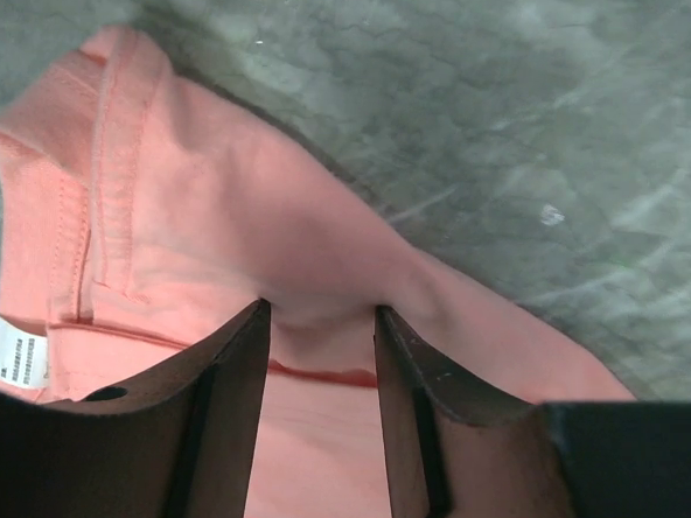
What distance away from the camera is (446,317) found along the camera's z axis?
155mm

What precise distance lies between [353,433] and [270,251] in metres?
0.08

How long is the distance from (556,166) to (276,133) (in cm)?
8.6

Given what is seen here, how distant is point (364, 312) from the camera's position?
15.4cm

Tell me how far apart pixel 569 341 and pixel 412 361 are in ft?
0.32

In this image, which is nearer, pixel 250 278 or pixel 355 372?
pixel 250 278

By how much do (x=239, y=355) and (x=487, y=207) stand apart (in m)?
0.09

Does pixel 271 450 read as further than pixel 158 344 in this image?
Yes

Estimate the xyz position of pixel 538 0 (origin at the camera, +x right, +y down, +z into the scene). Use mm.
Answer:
(52, -69, 121)

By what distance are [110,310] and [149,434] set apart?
0.369 feet

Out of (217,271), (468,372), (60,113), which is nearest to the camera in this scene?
(468,372)

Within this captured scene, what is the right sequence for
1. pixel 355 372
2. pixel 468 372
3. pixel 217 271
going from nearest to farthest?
pixel 468 372 < pixel 217 271 < pixel 355 372

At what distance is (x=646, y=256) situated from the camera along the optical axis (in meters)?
0.15

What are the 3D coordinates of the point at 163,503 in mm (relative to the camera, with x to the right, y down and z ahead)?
(-27, 36, 67)

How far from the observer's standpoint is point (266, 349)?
5.52 inches

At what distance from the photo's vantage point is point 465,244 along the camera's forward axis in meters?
0.15

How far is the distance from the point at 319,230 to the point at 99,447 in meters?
0.10

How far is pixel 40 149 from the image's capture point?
12.2cm

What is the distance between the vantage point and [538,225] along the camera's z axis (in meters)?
0.15

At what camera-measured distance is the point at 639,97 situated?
0.432ft

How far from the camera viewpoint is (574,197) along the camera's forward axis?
0.15 meters

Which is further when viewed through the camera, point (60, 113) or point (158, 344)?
point (158, 344)

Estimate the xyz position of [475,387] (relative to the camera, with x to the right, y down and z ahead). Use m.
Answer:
(0.023, 0.023, 0.082)
